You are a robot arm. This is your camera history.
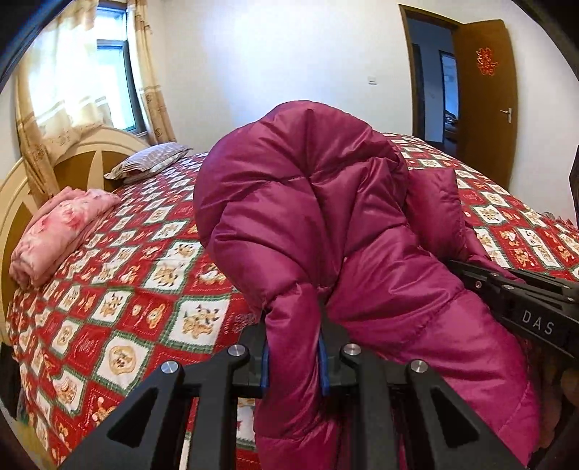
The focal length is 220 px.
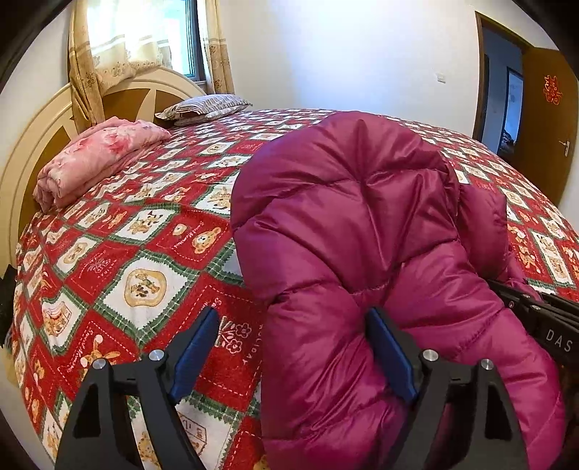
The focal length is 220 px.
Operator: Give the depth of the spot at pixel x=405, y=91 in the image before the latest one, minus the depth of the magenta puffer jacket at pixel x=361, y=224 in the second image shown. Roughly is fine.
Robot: 1536 millimetres
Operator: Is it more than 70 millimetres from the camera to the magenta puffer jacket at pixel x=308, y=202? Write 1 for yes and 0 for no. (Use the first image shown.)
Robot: 1
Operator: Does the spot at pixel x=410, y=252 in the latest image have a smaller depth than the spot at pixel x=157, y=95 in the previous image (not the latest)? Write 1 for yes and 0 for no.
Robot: 1
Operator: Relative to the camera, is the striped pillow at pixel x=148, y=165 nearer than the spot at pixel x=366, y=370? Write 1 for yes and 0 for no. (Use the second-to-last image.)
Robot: 0
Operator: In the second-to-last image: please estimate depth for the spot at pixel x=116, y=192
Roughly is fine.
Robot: 1035 millimetres
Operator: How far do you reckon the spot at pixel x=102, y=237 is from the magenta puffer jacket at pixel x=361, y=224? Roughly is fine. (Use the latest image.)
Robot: 341 millimetres
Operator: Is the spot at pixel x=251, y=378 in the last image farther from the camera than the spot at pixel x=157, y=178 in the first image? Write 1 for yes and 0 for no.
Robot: 0
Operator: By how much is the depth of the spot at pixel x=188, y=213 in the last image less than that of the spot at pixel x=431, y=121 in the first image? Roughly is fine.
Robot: 2768 millimetres
